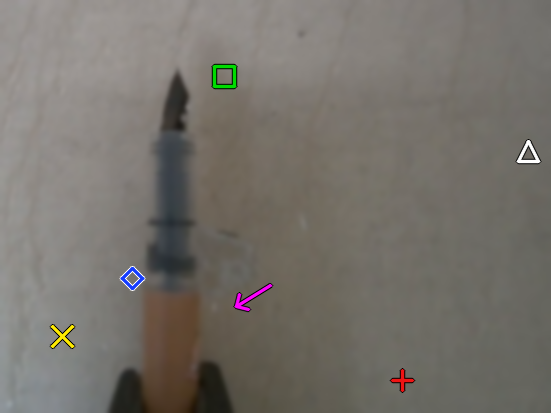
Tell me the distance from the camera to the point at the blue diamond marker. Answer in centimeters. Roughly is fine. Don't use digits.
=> ten centimetres
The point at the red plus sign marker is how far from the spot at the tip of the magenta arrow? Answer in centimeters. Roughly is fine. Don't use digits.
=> four centimetres
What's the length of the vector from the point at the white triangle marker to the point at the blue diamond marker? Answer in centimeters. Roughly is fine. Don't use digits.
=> ten centimetres
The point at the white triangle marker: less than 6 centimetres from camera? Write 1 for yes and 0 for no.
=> 0
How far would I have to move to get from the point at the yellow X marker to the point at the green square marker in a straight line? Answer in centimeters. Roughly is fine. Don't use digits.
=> eight centimetres
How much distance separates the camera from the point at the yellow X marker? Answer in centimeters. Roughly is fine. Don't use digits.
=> ten centimetres
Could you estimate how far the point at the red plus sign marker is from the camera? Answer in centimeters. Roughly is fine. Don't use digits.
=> eleven centimetres
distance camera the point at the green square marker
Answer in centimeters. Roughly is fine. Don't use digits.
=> eleven centimetres
